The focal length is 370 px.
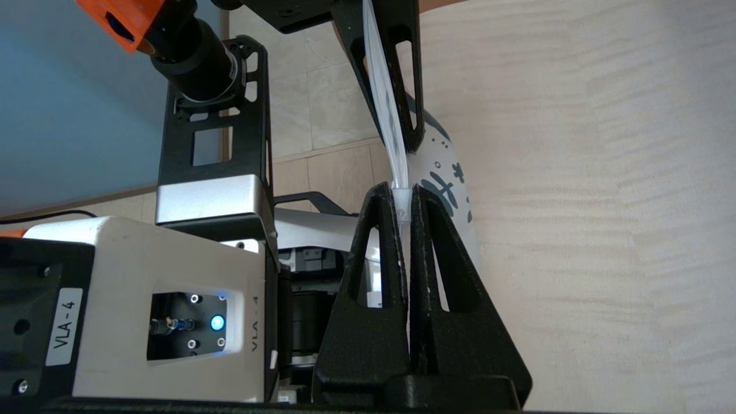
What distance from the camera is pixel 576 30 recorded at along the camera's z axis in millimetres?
276

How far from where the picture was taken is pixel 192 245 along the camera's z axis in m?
0.323

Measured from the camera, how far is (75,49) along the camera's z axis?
29.23 inches

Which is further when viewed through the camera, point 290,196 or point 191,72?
point 290,196

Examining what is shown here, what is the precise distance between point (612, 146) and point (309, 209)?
73.7 centimetres

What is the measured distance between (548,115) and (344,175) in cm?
94.8

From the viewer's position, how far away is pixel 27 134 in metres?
0.896

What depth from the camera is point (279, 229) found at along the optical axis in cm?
87.5

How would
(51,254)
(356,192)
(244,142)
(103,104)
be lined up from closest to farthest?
(51,254), (244,142), (103,104), (356,192)

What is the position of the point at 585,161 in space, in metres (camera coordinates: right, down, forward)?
(0.143, -0.031, 0.244)

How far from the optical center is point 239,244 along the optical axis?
1.520ft

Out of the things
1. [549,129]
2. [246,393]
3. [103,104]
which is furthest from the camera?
[103,104]

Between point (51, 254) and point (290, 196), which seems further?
point (290, 196)

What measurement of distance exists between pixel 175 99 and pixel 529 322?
1.799ft

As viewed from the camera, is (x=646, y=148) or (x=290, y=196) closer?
(x=646, y=148)

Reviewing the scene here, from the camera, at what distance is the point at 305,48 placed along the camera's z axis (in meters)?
1.412

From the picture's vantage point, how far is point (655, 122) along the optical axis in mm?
242

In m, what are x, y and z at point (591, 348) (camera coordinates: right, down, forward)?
(0.125, 0.079, 0.208)

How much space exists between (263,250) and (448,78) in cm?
31.2

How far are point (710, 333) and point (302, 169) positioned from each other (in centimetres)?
113.1

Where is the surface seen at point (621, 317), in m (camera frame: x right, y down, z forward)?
(0.143, 0.062, 0.210)

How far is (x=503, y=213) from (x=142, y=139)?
106.5 cm

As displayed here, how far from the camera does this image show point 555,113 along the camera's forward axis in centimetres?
26.0
